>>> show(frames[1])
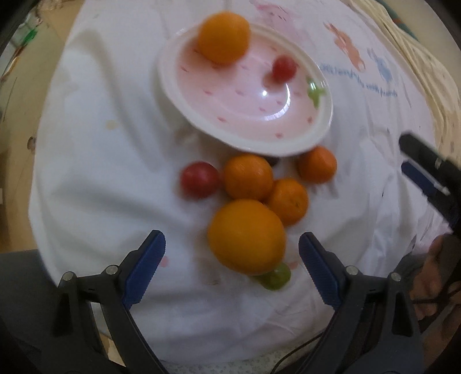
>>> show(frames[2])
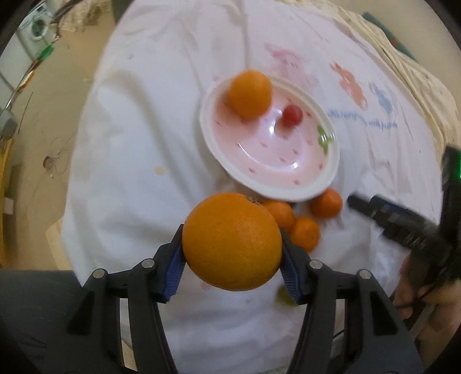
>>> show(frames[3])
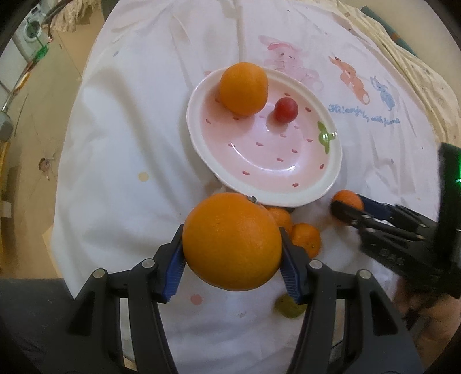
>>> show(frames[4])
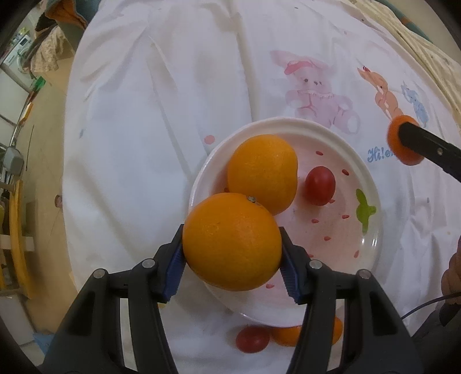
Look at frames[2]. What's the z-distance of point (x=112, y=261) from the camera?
0.133 m
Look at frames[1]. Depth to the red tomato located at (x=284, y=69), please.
0.168 m
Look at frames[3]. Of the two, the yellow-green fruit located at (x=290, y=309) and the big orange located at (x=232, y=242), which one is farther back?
The yellow-green fruit
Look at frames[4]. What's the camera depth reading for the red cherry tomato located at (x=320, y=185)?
0.152 m
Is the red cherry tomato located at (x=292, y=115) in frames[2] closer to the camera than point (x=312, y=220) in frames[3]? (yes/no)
No
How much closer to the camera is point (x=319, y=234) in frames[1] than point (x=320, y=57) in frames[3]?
0.109 m
